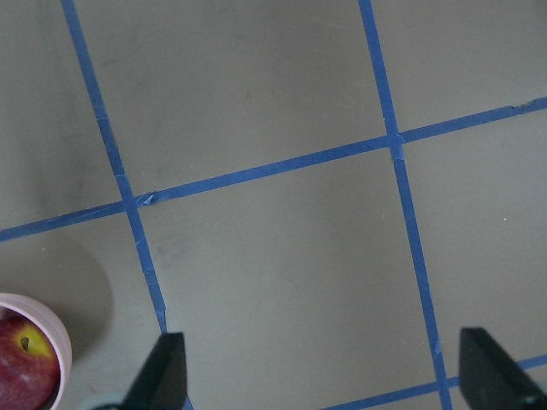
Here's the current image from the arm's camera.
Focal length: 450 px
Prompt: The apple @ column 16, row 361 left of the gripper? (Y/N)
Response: Y

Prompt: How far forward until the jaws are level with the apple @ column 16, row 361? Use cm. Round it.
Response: 17 centimetres

